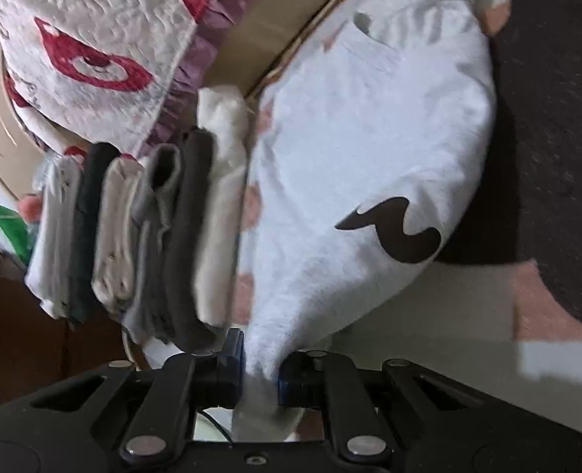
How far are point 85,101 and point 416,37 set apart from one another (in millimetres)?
727

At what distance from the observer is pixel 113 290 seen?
485 mm

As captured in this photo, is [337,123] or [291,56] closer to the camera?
[337,123]

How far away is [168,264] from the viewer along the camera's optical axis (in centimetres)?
50.8

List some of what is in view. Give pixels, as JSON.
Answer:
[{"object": "white garment", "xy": [365, 187]}]

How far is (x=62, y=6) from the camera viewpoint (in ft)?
1.322

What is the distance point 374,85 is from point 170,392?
25.7 cm

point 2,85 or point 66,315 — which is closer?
point 66,315

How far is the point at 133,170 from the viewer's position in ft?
1.760

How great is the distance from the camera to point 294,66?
48.0cm

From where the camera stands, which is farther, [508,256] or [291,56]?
[291,56]

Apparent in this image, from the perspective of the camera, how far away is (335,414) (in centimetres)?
6.7

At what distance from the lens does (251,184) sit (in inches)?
21.31

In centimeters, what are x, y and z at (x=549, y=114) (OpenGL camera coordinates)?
(13.5, 6.4, -15.1)

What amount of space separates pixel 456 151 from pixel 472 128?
0.029 metres

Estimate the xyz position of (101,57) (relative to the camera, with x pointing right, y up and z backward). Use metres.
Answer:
(-0.330, 0.327, -0.550)

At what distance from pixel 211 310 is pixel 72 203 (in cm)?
26.6

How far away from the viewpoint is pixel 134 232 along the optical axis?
1.700 feet
